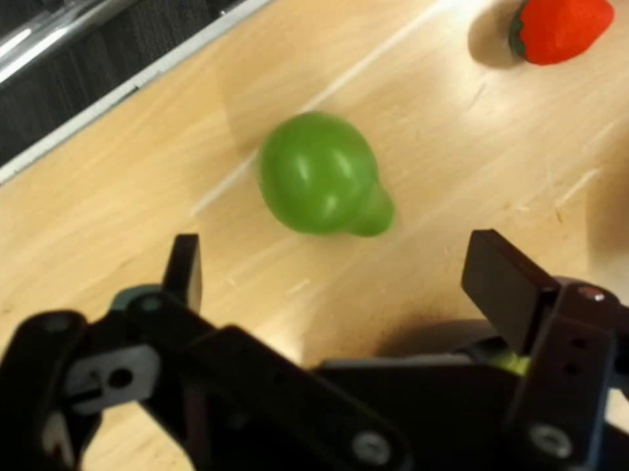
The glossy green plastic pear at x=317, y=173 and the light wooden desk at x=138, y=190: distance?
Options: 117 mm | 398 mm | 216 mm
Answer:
117 mm
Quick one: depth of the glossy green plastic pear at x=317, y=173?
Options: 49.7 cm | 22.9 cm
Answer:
22.9 cm
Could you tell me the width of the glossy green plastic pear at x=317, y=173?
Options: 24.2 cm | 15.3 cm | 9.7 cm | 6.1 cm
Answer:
6.1 cm
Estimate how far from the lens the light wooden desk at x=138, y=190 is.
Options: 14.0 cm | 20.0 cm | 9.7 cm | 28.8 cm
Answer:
28.8 cm
